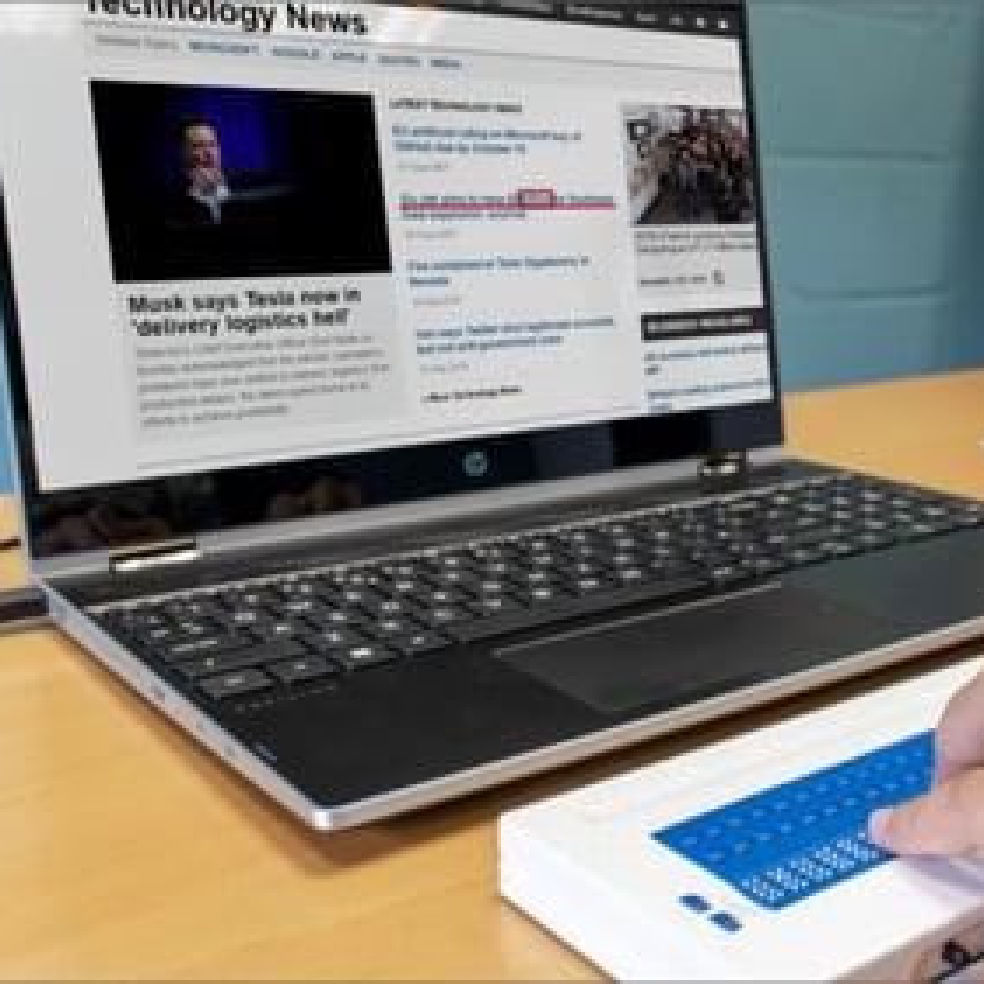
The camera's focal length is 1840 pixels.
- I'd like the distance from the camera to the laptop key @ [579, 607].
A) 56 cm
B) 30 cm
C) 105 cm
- A)
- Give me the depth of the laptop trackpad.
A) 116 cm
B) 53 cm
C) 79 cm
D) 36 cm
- B)
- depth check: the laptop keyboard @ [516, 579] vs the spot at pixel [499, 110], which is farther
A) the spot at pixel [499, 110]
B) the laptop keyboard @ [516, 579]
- A)
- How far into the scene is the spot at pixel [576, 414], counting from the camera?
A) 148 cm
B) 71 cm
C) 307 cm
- B)
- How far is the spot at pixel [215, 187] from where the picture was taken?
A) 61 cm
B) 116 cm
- A)
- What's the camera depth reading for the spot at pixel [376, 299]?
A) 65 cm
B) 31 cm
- A)
